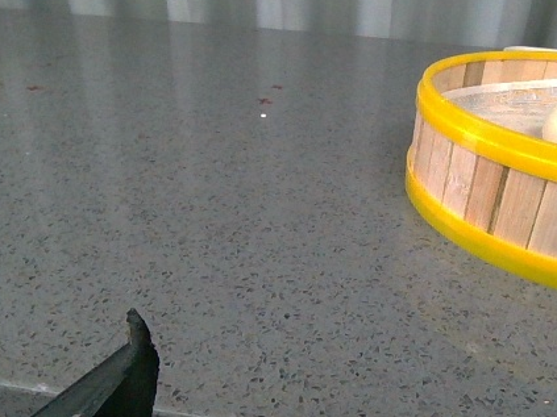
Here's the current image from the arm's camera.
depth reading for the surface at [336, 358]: 7.8 inches
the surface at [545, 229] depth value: 9.0 inches
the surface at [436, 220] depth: 10.9 inches
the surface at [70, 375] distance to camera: 7.6 inches
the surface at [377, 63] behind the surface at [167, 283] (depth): 15.6 inches
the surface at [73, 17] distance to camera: 33.0 inches
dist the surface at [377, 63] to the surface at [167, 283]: 18.9 inches
